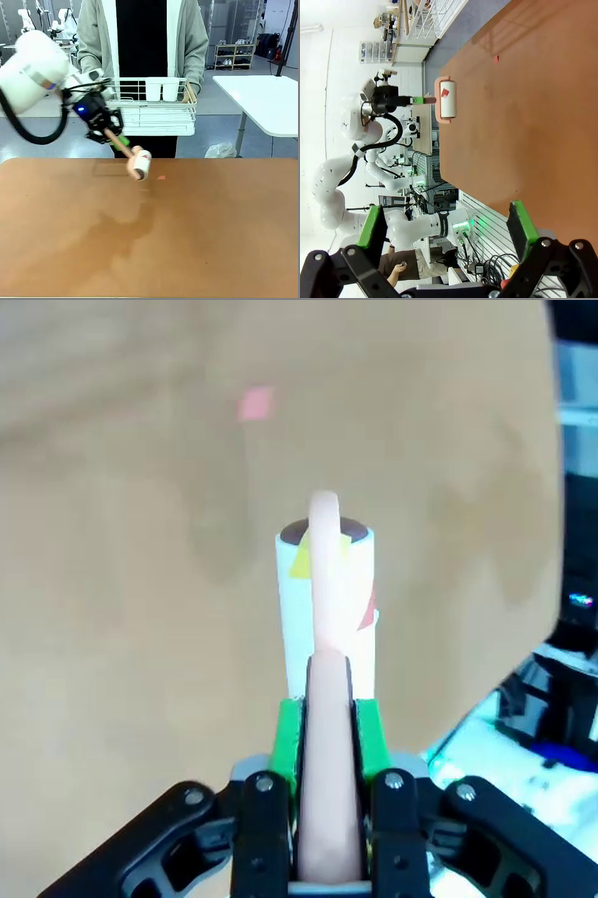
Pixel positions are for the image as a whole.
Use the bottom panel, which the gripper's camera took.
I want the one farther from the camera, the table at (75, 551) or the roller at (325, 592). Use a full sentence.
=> Between the table at (75, 551) and the roller at (325, 592), the object deeper in the scene is the table.
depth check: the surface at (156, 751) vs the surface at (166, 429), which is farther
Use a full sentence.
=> Between the surface at (156, 751) and the surface at (166, 429), the greater distance from the camera belongs to the surface at (156, 751).
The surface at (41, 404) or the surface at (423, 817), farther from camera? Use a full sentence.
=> Of the surface at (41, 404) and the surface at (423, 817), the one farther from the camera is the surface at (41, 404).
